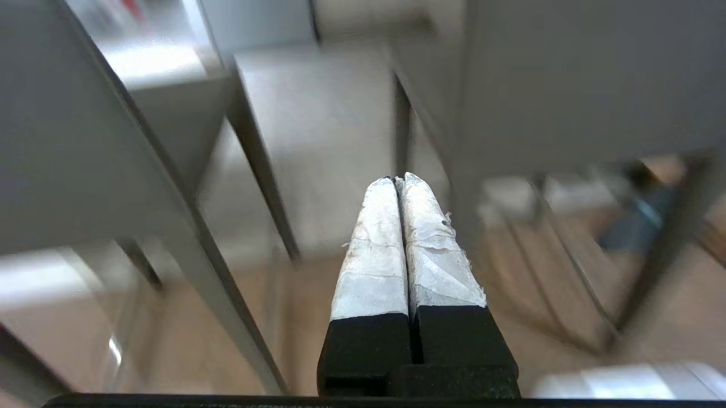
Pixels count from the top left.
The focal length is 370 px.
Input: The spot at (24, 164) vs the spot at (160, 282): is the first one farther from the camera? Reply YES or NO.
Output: NO.
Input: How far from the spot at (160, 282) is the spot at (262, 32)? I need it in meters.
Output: 1.791 m.
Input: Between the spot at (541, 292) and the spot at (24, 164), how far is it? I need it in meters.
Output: 0.980 m.
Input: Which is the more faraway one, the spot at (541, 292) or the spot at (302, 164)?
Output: The spot at (302, 164).
